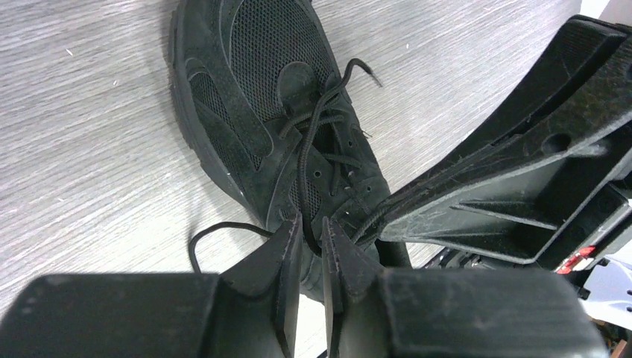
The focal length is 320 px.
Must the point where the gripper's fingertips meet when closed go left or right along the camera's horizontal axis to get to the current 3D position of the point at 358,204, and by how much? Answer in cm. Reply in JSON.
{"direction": "right", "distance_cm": 2.9}

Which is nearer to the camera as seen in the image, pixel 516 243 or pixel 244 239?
pixel 516 243

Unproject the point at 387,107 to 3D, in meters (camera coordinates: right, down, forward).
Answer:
(0.072, -0.073, 0.321)

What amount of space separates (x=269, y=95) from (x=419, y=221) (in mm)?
101

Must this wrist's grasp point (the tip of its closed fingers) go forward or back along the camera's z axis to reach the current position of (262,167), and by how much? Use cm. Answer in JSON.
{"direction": "forward", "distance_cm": 4.5}

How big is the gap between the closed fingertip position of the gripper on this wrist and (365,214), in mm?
59

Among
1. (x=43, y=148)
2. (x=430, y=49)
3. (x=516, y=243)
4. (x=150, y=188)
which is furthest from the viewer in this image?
(x=430, y=49)

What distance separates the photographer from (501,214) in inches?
5.70

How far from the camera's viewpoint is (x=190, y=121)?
0.199 metres

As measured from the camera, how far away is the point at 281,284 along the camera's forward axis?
7.2 cm

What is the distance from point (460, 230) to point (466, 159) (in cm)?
3.7

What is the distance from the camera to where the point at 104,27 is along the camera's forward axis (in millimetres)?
180

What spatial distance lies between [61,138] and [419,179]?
0.200 metres

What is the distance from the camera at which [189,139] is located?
0.698 feet

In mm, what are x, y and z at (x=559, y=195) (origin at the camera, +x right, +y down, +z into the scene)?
(108, 7, 141)

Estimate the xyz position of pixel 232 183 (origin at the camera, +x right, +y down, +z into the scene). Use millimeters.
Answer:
(-55, 3, 214)

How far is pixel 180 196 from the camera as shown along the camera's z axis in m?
0.233

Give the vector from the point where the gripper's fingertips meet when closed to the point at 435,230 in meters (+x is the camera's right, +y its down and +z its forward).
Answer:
(0.061, 0.006, 0.006)

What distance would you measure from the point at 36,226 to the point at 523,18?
537 millimetres

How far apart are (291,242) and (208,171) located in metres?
0.147

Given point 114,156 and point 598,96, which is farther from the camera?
point 114,156

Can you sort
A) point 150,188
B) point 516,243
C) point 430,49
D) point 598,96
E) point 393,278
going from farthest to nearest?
point 430,49 > point 150,188 > point 516,243 > point 598,96 > point 393,278

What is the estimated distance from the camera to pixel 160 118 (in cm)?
21.0

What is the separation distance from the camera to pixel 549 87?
0.133 meters

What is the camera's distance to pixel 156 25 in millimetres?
193

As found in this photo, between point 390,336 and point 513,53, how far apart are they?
49.4 cm

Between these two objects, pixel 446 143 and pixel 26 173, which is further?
pixel 446 143
